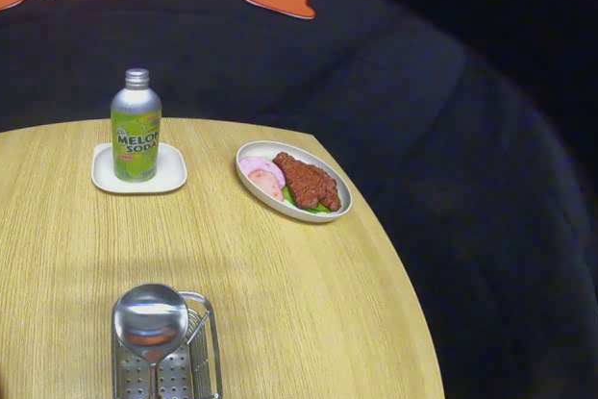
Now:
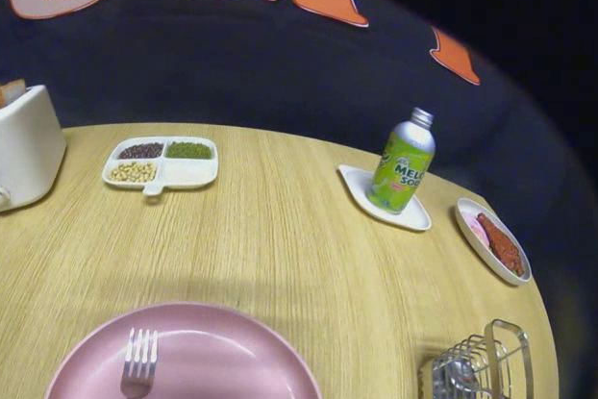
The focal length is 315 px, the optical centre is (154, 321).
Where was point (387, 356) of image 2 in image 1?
[84, 333]
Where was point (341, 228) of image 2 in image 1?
[66, 215]
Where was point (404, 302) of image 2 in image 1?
[115, 276]
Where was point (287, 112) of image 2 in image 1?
[70, 99]
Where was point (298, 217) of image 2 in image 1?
[27, 216]
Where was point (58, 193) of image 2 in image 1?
out of view
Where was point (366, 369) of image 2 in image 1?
[59, 349]
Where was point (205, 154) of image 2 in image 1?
out of view
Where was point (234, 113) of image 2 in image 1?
[22, 114]
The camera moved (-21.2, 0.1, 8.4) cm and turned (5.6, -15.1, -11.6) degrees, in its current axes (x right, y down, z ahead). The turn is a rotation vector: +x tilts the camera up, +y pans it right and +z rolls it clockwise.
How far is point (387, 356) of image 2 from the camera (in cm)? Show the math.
In image 1: (84, 333)
Lens distortion: too large to triangulate
Estimated depth ≈ 23.6 cm
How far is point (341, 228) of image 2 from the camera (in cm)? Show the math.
In image 1: (66, 215)
Lens distortion: too large to triangulate
Estimated depth ≈ 32.5 cm
